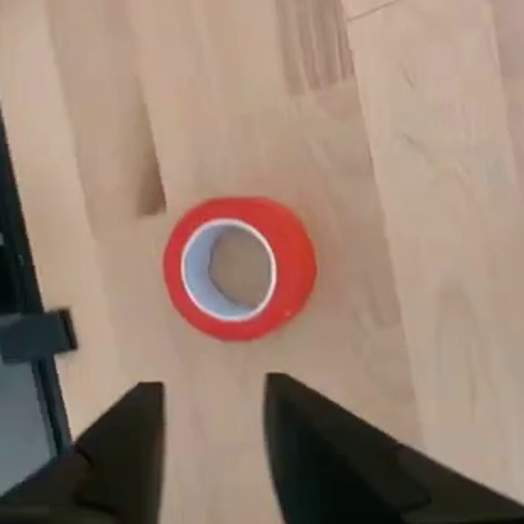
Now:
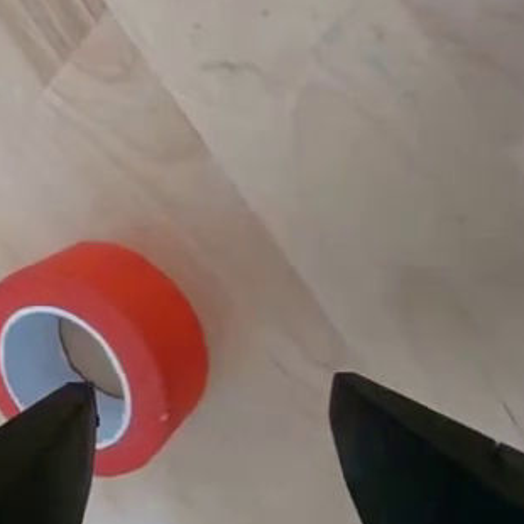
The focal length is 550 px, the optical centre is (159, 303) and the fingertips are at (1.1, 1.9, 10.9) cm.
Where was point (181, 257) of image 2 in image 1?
[324, 230]
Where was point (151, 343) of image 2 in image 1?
[297, 268]
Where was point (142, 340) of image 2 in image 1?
[294, 264]
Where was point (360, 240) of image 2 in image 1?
[436, 262]
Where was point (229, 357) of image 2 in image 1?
[327, 299]
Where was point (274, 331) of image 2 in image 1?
[361, 293]
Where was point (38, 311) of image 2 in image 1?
[234, 225]
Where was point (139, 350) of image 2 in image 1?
[290, 269]
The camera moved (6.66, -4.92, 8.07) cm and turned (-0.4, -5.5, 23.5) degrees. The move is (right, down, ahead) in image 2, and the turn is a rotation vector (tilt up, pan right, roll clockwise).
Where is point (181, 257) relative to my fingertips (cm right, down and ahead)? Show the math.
Same point in image 1: (324, 230)
Lens distortion: small
Corrected for the turn = (324, 230) rotated by (0.4, 5.5, -23.5) degrees = (337, 151)
Parallax in x = 337 - 181 = 156 px
Pixels from centre = 337 - 159 = 178 px
Depth = (focal length · move right - pixels from centre · move ahead) / parallax = (550 · 6.66 - 178 · 8.07) / 156 = (3663 - 1436.46) / 156 = 2226.54 / 156 = 14.3 cm
Right of the camera = (x - centre x) · depth / focal length = (181 - 159) · 14.3 / 550 = 0.6 cm
Down from the camera = (y - centre y) · depth / focal length = (257 - 303) · 14.3 / 550 = -1.2 cm
Offset = (right, down, depth) - fingertips = (0.6, -1.2, 14.3) - (1.1, 1.9, 10.9) = (-0.5, -3.1, 3.4) cm
Is that point where the fingertips would close? no
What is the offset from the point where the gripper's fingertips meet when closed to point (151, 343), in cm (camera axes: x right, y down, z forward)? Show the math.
Same point in image 1: (297, 268)
Lens distortion: small
Corrected for the turn = (297, 268) rotated by (0.4, 5.5, -23.5) degrees = (326, 199)
Parallax in x = 326 - 151 = 175 px
Pixels from centre = 326 - 159 = 167 px
Depth = (focal length · move right - pixels from centre · move ahead) / parallax = (550 · 6.66 - 167 · 8.07) / 175 = (3663 - 1347.69) / 175 = 2315.31 / 175 = 13.2 cm
Right of the camera = (x - centre x) · depth / focal length = (151 - 159) · 13.2 / 550 = -0.2 cm
Down from the camera = (y - centre y) · depth / focal length = (343 - 303) · 13.2 / 550 = 1.0 cm
Offset = (right, down, depth) - fingertips = (-0.2, 1.0, 13.2) - (1.1, 1.9, 10.9) = (-1.3, -0.9, 2.3) cm
Is that point where the fingertips would close? no
